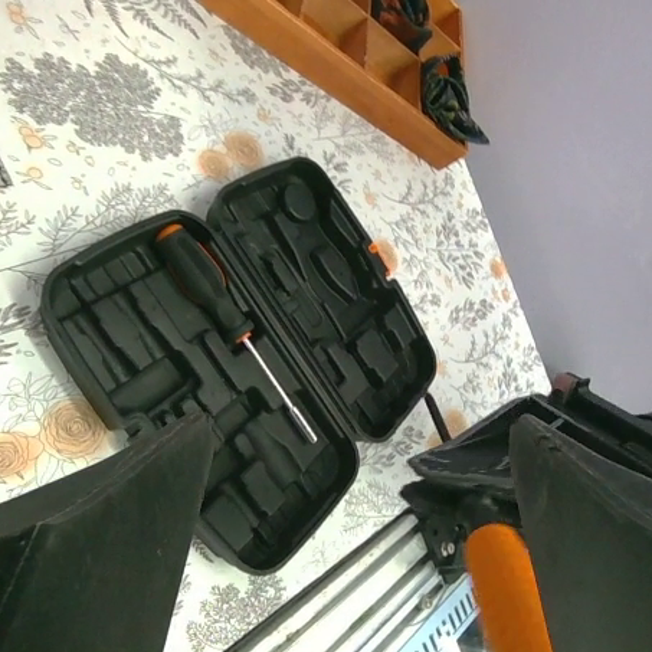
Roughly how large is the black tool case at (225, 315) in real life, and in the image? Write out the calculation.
True size ≈ 25.5 cm
Opposite edges: (159, 215), (344, 493)
Apparent size = sqrt((344 - 159)^2 + (493 - 215)^2) = 334 px
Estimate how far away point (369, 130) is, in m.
0.647
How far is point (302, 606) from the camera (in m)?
0.436
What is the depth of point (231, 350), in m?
0.425
